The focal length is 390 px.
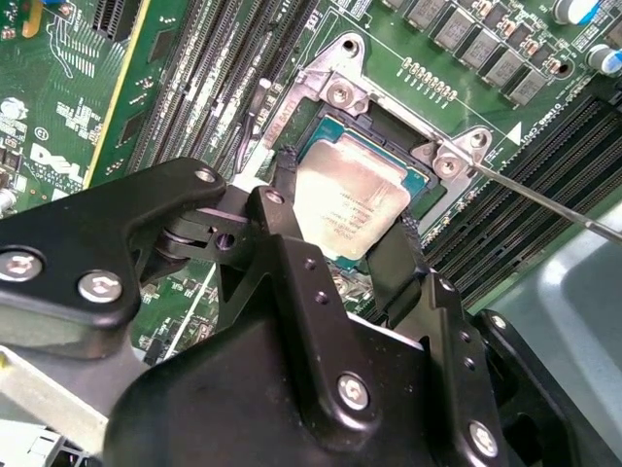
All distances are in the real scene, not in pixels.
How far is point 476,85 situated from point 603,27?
0.038 meters

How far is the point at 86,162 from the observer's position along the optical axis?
0.500 feet

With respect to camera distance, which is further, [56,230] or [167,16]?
[167,16]

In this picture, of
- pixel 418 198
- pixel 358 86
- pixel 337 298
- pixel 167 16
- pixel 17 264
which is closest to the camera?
pixel 17 264

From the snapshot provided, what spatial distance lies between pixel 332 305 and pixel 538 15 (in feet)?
0.358

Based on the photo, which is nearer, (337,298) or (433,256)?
(337,298)

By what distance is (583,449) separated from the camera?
0.079 m

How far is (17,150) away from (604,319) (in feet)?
0.758

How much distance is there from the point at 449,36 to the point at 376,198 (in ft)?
0.186

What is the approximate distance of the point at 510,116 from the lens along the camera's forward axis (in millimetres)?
132

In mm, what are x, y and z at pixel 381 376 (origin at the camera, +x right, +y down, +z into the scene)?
(14, 29, 77)

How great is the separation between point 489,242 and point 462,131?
0.165 feet

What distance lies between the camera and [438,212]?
0.153 m

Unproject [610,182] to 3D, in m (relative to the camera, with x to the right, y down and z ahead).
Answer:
(0.110, -0.018, 0.139)

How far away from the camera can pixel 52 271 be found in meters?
0.059

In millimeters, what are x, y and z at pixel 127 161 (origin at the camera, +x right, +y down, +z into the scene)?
(-68, -26, 143)

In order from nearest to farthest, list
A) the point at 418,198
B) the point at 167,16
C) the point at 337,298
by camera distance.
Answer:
1. the point at 337,298
2. the point at 167,16
3. the point at 418,198

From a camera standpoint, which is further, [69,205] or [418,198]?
[418,198]

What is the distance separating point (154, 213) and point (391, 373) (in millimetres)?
60

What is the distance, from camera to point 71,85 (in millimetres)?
135

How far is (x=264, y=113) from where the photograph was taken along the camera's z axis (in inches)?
5.34

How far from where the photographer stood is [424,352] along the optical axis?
0.091m

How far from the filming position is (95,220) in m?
0.073
